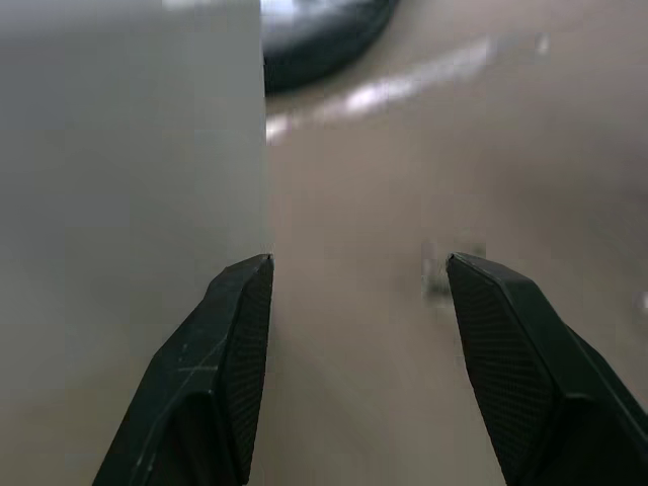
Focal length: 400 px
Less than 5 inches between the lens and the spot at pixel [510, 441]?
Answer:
yes
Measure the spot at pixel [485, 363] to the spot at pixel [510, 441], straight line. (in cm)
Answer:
roughly 1.5 centimetres
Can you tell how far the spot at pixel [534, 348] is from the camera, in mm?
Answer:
roughly 62 millimetres
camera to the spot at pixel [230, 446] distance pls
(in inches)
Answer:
roughly 2.5 inches
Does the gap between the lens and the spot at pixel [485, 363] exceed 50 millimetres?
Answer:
yes
